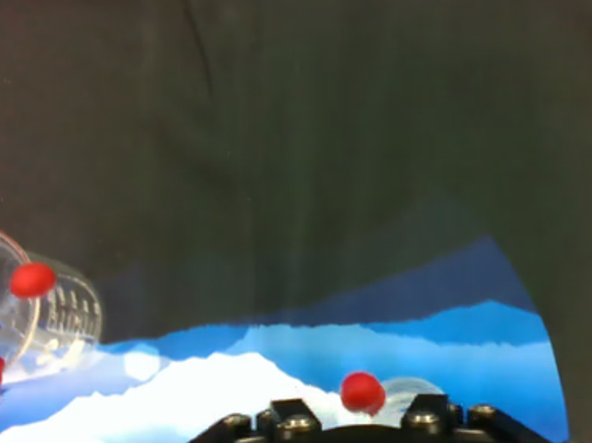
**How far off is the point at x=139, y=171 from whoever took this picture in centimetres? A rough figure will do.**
41cm.

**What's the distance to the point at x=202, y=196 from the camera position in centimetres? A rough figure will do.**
40cm.

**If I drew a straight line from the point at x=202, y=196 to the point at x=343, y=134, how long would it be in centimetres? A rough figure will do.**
9cm.

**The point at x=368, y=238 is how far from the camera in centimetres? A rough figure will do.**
39cm.

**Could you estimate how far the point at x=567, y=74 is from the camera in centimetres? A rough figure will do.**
39cm.

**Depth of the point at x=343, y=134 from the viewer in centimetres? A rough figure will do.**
40cm.

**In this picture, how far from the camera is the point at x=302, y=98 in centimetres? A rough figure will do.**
41cm.

